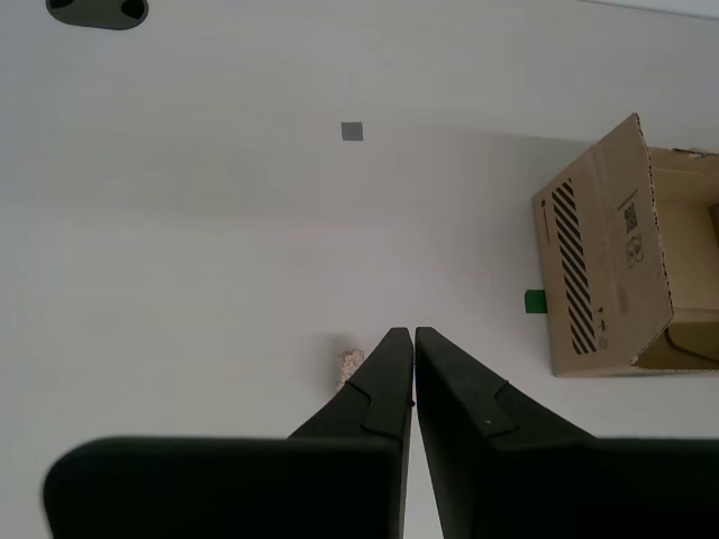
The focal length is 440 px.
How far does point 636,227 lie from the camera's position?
0.334 m

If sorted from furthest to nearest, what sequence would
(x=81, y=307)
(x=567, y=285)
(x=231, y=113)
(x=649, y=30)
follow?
(x=649, y=30) > (x=231, y=113) > (x=567, y=285) > (x=81, y=307)

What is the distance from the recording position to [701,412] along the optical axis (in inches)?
17.63

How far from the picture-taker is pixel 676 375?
0.451 meters

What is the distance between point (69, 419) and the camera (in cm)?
36.0

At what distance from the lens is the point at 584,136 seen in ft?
1.683

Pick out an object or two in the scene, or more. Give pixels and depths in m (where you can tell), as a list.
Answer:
- rock (351, 362)
- box (607, 258): 0.365 m

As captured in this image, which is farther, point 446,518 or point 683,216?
point 683,216

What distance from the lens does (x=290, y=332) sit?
15.93 inches

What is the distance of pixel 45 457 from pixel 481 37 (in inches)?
24.20

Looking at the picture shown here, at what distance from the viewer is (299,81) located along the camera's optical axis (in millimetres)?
477

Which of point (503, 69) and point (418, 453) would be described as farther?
point (503, 69)

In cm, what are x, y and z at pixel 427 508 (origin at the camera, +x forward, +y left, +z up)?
(38.7, -5.2, -20.4)

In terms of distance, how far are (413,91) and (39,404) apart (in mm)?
469

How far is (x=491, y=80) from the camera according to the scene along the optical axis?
0.516m

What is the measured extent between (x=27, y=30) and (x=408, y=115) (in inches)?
15.63

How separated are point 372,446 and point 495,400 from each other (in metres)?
0.039

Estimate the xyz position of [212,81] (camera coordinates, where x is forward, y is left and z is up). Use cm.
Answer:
(46.1, 16.4, 20.5)
